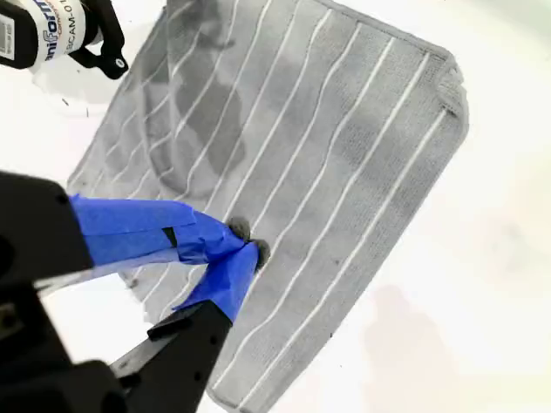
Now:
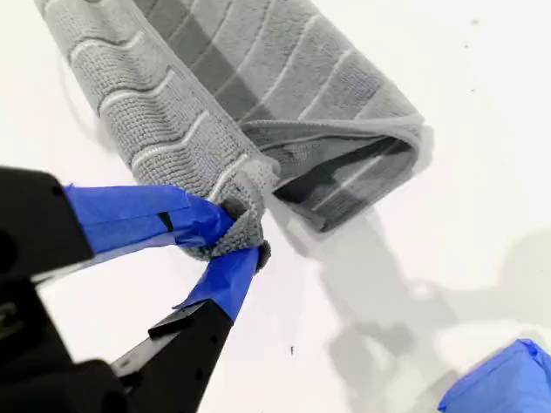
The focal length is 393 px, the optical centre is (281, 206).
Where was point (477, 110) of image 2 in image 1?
[360, 397]
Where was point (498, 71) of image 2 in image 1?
[369, 371]
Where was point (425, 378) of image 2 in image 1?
out of view
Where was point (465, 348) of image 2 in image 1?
out of view
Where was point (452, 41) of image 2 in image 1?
[338, 345]
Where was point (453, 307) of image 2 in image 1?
out of view
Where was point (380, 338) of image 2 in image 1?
out of view
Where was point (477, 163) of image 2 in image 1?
out of view
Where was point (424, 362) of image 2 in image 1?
out of view
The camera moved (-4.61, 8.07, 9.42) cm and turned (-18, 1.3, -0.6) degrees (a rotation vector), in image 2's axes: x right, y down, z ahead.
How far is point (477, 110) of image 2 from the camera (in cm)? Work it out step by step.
Match in image 1: (360, 397)
Lens distortion: small
With the camera's turn undone = (360, 397) rotated by (18, -1.3, 0.6) degrees = (343, 261)
Disparity in y = 261 - 110 = 151 px
Pixels from centre = 261 - 206 = 55 px
Depth = (focal length * move down - pixels from centre * move ahead) / disparity = (393 * 8.07 - 55 * 9.42) / 151 = (3171.51 - 518.1) / 151 = 2653.41 / 151 = 17.6 cm
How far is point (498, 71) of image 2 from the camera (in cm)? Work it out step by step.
Match in image 1: (369, 371)
Lens distortion: small
With the camera's turn undone = (369, 371) rotated by (18, -1.3, 0.6) degrees = (352, 239)
Disparity in y = 239 - 71 = 168 px
Pixels from centre = 239 - 206 = 33 px
Depth = (focal length * move down - pixels from centre * move ahead) / disparity = (393 * 8.07 - 33 * 9.42) / 168 = (3171.51 - 310.86) / 168 = 2860.65 / 168 = 17.0 cm
